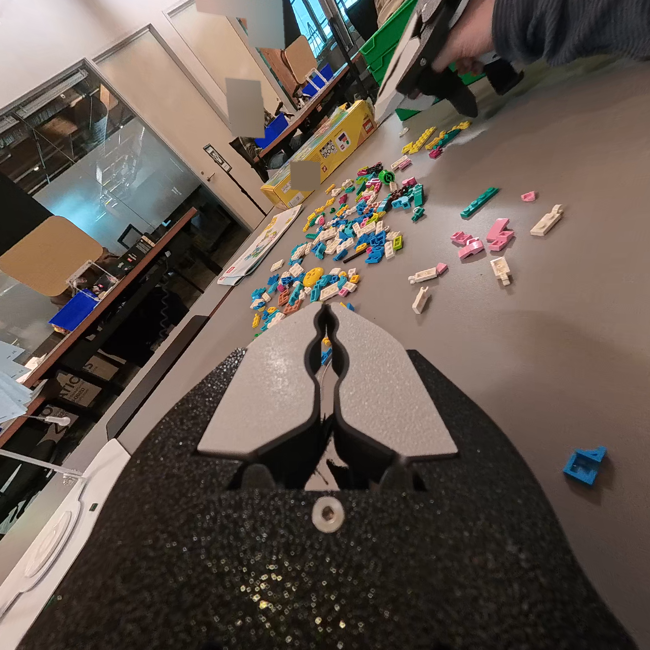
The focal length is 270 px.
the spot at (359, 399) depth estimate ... 7.7 cm
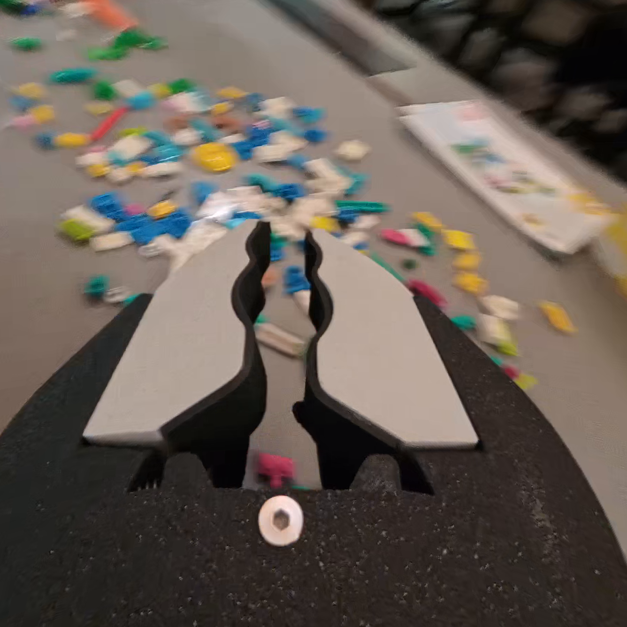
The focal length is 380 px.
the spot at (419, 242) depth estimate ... 28.3 cm
